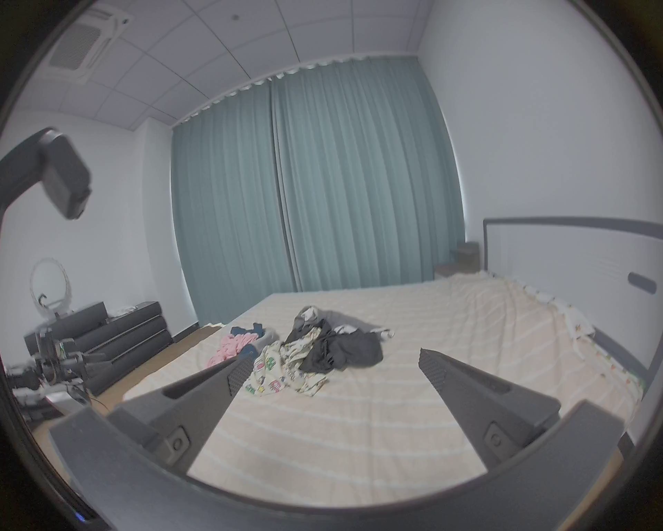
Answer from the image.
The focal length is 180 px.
1. Work out how far the surface at <304, 367> is from the camera's viewpoint. I need it in meters.
about 0.57m
2. I want to know how far the surface at <311, 207> is from the camera. I need it in meters.
about 1.62m
3. What's the z-distance of the surface at <188, 261> from the camera (meters)?
about 1.92m
4. Report the depth value at the surface at <174, 267>. I need it in meters.
about 1.81m
